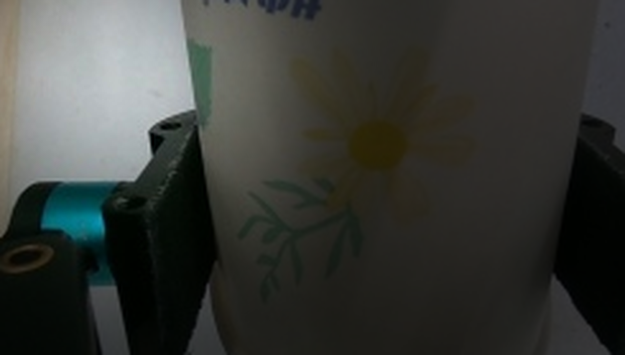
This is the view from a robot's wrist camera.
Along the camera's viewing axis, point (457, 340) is 3.3 in out.
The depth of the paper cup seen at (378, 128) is 2.7 in.
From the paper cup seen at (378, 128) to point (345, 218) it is 0.5 in.
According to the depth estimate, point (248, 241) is 3.3 in from the camera.
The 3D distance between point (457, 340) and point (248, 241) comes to 1.4 in.
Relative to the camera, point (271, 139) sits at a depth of 2.9 in.
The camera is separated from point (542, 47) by 2.7 in.
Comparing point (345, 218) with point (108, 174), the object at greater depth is point (108, 174).
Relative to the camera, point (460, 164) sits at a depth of 2.8 in.
